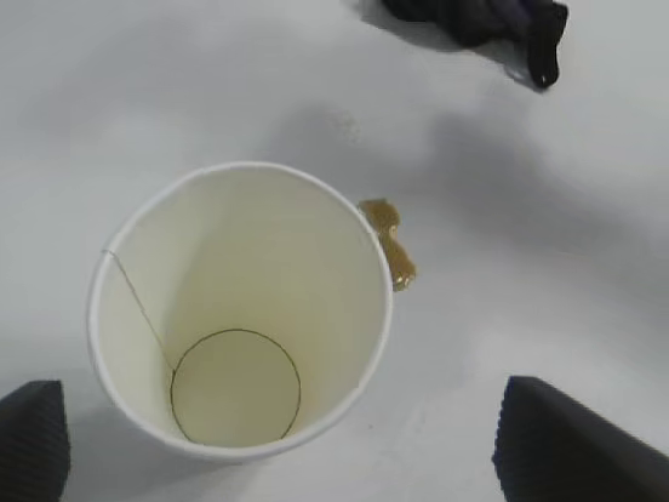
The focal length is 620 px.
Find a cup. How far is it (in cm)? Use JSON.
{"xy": [239, 312], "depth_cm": 28.7}
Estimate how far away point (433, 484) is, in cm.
28.2
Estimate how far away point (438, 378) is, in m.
0.30
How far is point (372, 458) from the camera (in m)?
0.29
